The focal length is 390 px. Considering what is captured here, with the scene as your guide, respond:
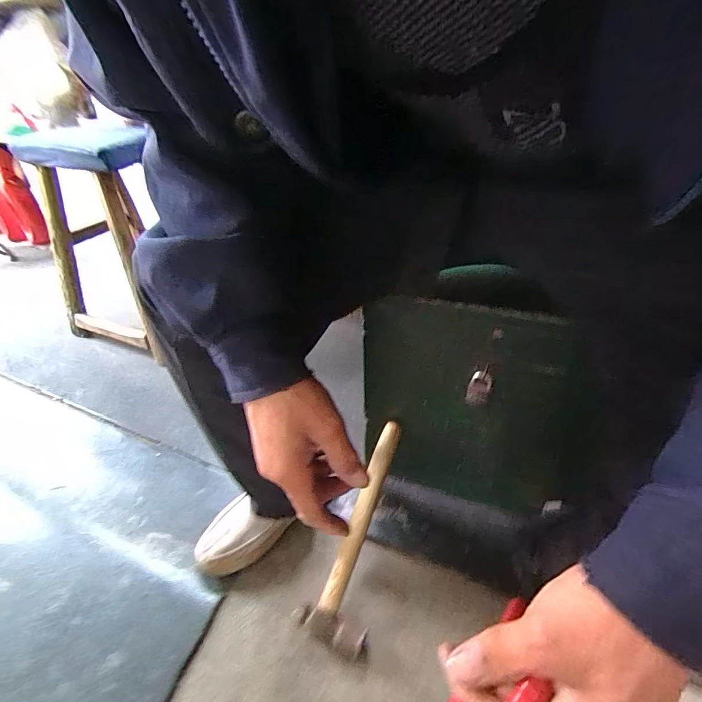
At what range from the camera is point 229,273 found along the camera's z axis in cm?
27.8

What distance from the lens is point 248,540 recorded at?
1.853 ft

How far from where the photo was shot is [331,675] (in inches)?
18.28

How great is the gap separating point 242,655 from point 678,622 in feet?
1.691

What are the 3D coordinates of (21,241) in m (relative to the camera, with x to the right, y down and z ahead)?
(-0.966, -0.315, 1.164)

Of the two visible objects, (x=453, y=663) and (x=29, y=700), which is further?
(x=29, y=700)

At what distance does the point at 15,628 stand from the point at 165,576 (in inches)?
7.06

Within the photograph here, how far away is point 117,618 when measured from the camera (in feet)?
1.639

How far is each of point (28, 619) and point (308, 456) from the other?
0.525 m

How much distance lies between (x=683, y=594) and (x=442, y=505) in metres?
0.521

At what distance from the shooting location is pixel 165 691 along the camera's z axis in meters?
0.443

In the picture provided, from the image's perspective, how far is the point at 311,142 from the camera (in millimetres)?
209

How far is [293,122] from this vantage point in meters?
0.197

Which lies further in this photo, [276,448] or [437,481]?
[437,481]

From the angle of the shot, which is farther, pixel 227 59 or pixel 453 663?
pixel 453 663

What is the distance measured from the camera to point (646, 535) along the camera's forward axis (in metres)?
0.177

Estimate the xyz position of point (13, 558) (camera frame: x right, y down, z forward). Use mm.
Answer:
(-491, 303, 541)

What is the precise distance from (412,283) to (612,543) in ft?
0.765

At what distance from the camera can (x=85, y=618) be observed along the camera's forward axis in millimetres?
500

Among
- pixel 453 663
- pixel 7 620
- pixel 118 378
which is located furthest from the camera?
pixel 118 378

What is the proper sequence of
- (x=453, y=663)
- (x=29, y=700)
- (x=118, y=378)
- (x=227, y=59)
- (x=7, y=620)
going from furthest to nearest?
(x=118, y=378) > (x=7, y=620) > (x=29, y=700) > (x=453, y=663) > (x=227, y=59)

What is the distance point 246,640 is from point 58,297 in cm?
120.6

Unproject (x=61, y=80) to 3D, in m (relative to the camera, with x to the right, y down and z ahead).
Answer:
(-0.678, -0.624, 0.956)
